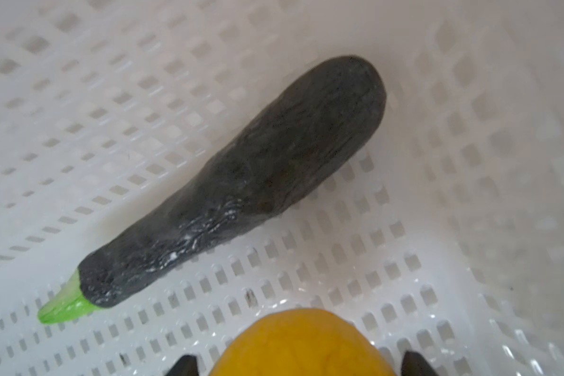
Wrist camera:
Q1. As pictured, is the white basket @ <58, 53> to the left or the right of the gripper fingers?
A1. left

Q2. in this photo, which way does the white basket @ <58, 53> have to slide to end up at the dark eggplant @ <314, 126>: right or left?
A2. right

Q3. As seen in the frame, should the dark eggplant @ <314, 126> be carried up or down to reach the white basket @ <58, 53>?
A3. up

